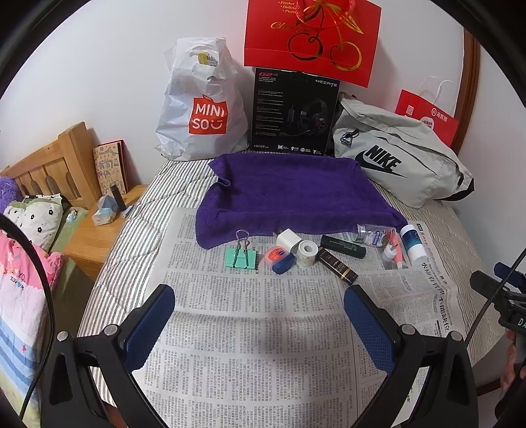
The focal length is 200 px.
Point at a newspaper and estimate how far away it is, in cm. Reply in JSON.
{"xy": [252, 348], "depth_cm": 19.7}
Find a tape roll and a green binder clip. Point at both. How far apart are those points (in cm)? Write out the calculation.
Tape roll: pixel (307, 250), depth ≈ 28.3 cm
Green binder clip: pixel (238, 257), depth ≈ 28.5 cm
Gap in the image plane ≈ 10.0 cm
Depth gap = 28.5 − 28.3 = 0.2 cm
Straight-line distance = √(gap in the image plane² + depth gap²) = √(10.0² + 0.2²) = 10.0 cm
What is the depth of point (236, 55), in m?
0.388
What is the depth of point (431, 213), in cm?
40.9
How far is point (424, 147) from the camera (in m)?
0.333
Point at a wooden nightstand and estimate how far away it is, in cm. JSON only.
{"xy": [88, 247], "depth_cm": 47.6}
